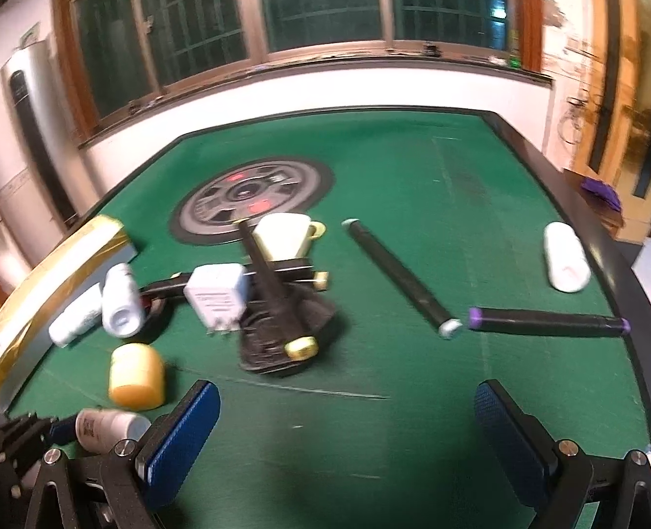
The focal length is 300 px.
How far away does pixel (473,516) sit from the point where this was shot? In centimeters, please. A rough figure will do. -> Seen from the camera, pixel (473,516) lies at a depth of 10 cm.
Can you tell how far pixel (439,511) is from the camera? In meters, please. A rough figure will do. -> From where the picture was taken, pixel (439,511) is about 0.11 m away.
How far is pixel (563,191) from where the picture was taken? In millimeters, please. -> Pixel (563,191) has a depth from the camera of 304 mm.
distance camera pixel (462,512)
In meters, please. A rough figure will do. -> Pixel (462,512) appears at a camera distance of 0.11 m.
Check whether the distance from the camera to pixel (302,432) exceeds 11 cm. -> Yes.
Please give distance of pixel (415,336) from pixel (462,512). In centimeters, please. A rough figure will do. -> The real-world distance between pixel (415,336) and pixel (462,512) is approximately 12 cm.
